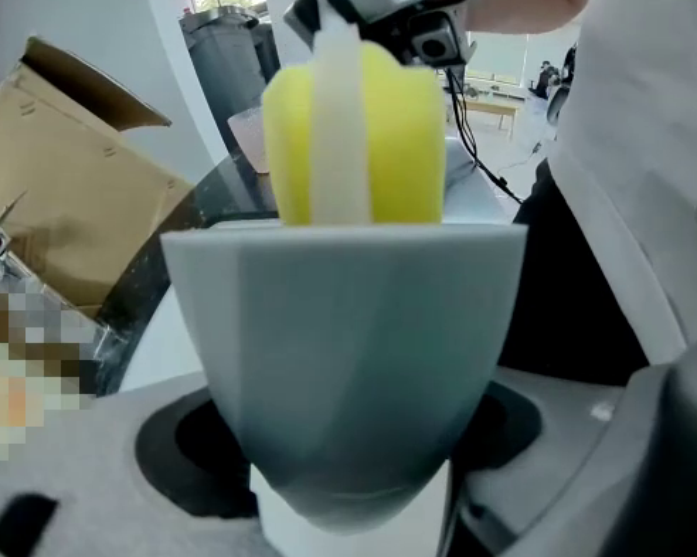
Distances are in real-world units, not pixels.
Checking: how far is the spot at [516, 135] from the spot at [149, 261]? A rough figure will do. Spell it out.
One hundred fifty-five inches.

Next, the distance between the spot at [143, 328] and the spot at [452, 196]. A rough figure will do. Spell it out.
Sixteen inches.

Compute the norm of the vector from the spot at [210, 203] to the spot at [157, 244]. A rough figure will do. Spell it out.
Four inches.

Give me the range from the camera to the spot at [210, 203]. A rough figure will do. Spell it out.
Twelve inches.

Find the distance between the spot at [475, 206] and the camera. A rough figure will do. Spell it out.
Nine inches.

Let me know the depth of the spot at [143, 328]. A rough figure will do. Spell it out.
Seven inches.

How far back from the lens is the spot at [452, 196]? A rough figure will do. Spell it out.
Nine inches.

Am I right that the spot at [516, 135] is closer to the camera than the spot at [157, 244], or not?
No.

